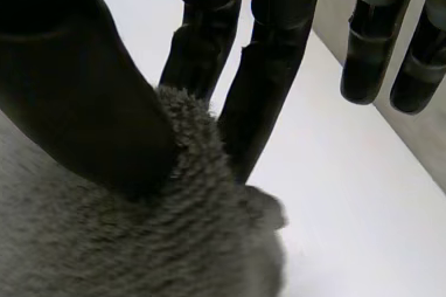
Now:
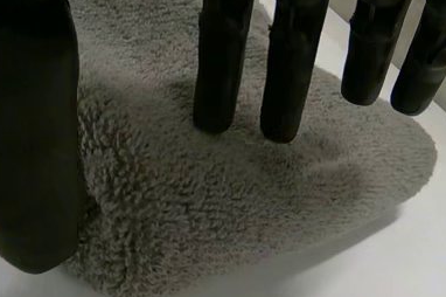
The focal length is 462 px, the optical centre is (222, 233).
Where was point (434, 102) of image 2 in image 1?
[382, 116]
